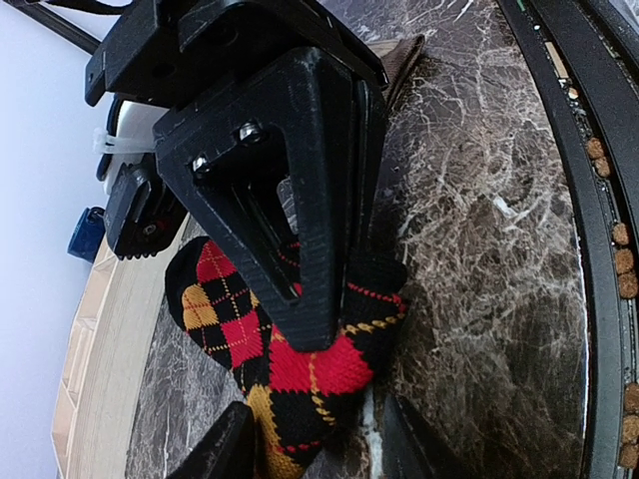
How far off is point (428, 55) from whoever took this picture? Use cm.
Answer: 17.7 centimetres.
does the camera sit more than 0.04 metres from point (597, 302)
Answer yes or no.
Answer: Yes.
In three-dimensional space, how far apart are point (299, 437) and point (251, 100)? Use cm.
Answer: 9.0 centimetres.
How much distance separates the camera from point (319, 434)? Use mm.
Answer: 83 millimetres.
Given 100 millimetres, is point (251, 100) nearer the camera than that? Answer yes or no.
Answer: Yes.
